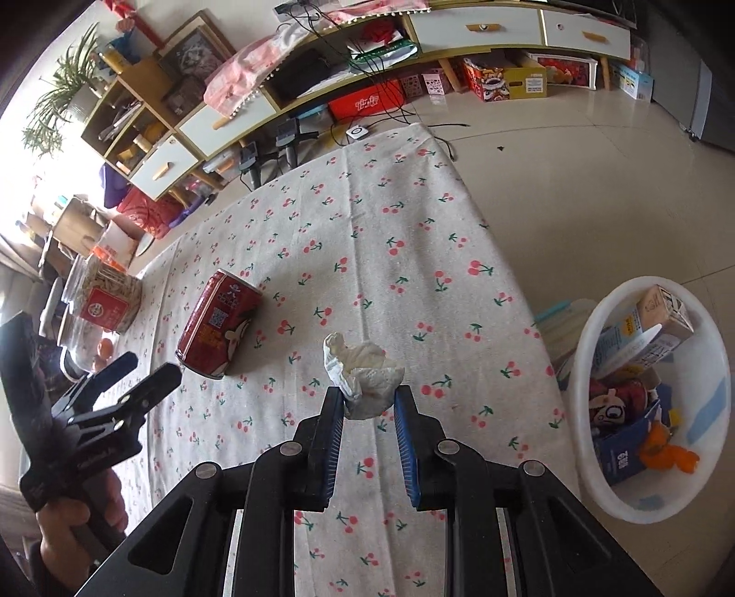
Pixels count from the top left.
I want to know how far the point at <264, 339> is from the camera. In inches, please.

~9.0 inches

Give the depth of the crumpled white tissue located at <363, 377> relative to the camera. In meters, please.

~0.119 meters

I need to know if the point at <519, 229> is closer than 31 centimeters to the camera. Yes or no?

no

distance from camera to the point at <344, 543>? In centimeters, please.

~14.6 centimeters

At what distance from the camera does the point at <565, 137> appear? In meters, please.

~0.550 meters

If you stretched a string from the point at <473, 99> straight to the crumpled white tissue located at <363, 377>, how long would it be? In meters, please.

~1.096 meters

